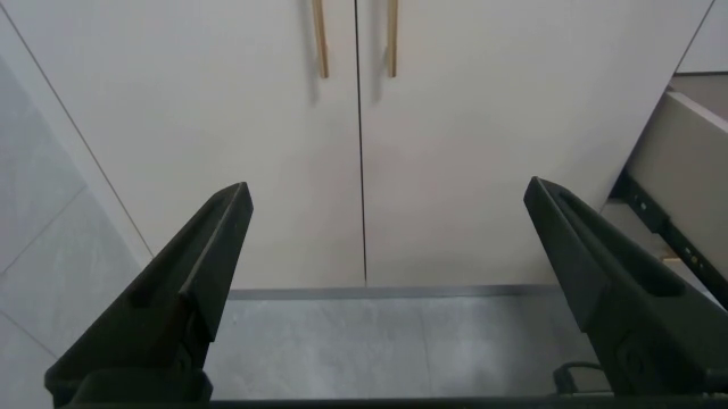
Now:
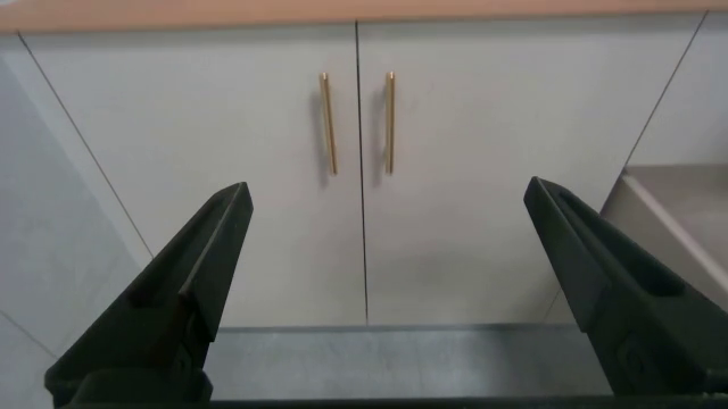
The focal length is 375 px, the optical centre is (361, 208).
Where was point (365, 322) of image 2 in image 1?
[364, 283]
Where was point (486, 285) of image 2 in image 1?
[502, 233]
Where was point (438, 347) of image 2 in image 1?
[446, 314]
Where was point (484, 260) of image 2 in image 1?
[501, 199]
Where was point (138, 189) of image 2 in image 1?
[91, 97]
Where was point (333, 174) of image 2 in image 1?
[325, 77]
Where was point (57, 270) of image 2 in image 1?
out of view
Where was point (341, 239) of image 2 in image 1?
[335, 167]
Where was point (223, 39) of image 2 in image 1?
out of view
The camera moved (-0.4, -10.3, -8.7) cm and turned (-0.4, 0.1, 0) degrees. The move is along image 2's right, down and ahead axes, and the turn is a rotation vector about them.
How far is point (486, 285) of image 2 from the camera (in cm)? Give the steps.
In image 1: (502, 233)
Lens distortion: small
With the camera's turn undone = (502, 233) rotated by (0.4, -0.1, 0) degrees = (501, 230)
Shift in y = 230 − 285 = -55 px
Pixels from centre = 230 − 208 = 22 px
Depth = (focal length × move down − pixels from centre × move ahead) ÷ shift = (375 × (-10.3) − 22 × (-8.7)) ÷ (-55) = (-3862.5 − (-191.4)) ÷ (-55) = -3671.1 ÷ (-55) = 66.7 cm
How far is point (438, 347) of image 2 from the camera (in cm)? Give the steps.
In image 1: (446, 314)
Lens distortion: small
With the camera's turn undone = (446, 314) rotated by (0.4, -0.1, 0) degrees = (445, 311)
Shift in y = 311 − 347 = -36 px
Pixels from centre = 311 − 208 = 103 px
Depth = (focal length × move down − pixels from centre × move ahead) ÷ shift = (375 × (-10.3) − 103 × (-8.7)) ÷ (-36) = (-3862.5 − (-896.1)) ÷ (-36) = -2966.4 ÷ (-36) = 82.4 cm
